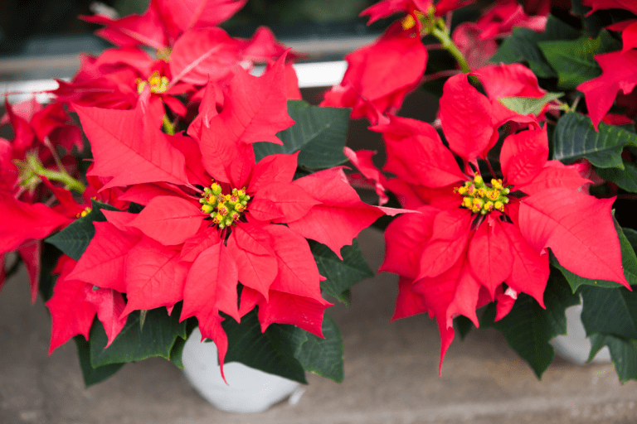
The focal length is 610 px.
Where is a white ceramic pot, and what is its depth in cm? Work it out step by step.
Pixel: (237, 378)
Edge pixels: (182, 359), (294, 403)
Apparent span = sqrt((294 - 182)^2 + (403 - 359)^2) = 120 px
Real span ≈ 10.5 cm
Distance = focal length * real span / apparent span = 610 * 10.5 / 120 = 53.4 cm
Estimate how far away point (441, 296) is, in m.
0.40
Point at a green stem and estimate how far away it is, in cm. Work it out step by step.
Pixel: (450, 48)
Edge pixels: (432, 26), (470, 71)
Apparent span = sqrt((470 - 432)^2 + (71 - 26)^2) = 59 px
Real span ≈ 4.7 cm
Distance = focal length * real span / apparent span = 610 * 4.7 / 59 = 48.6 cm
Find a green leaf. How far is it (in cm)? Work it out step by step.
Pixel: (536, 322)
Edge pixels: (515, 350), (565, 281)
Apparent span = sqrt((565 - 515)^2 + (350 - 281)^2) = 85 px
Real span ≈ 6.7 cm
Distance = focal length * real span / apparent span = 610 * 6.7 / 85 = 48.1 cm
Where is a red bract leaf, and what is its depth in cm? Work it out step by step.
Pixel: (130, 147)
Edge pixels: (75, 108), (187, 181)
Apparent span = sqrt((187 - 75)^2 + (181 - 108)^2) = 134 px
Real span ≈ 8.0 cm
Distance = focal length * real span / apparent span = 610 * 8.0 / 134 = 36.4 cm
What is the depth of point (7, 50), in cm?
67.9
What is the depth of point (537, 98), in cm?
42.2
